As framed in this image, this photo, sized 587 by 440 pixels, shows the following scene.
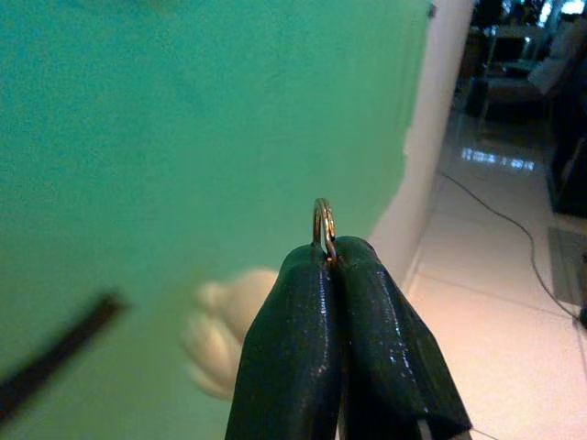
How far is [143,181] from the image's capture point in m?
0.134

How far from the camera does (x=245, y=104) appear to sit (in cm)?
17.7

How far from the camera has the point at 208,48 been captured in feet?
0.482

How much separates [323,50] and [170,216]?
0.490 feet

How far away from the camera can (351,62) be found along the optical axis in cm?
27.9

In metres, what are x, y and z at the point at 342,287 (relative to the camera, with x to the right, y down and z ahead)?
(0.009, 0.013, 0.072)

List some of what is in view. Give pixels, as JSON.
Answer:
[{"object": "key ring", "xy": [323, 223]}]

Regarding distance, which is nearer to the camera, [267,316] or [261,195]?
[267,316]

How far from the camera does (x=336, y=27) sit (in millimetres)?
241

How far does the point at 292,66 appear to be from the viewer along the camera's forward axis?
0.672 ft

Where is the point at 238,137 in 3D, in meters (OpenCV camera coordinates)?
(-0.028, -0.039, 0.178)

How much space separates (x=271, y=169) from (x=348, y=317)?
154 millimetres

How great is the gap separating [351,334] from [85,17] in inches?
4.29

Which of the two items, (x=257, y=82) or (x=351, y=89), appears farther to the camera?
(x=351, y=89)

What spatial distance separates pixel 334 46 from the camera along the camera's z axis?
0.245 metres

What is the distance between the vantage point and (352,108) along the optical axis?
1.005ft

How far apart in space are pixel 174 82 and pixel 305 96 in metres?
0.106

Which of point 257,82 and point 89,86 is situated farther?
point 257,82
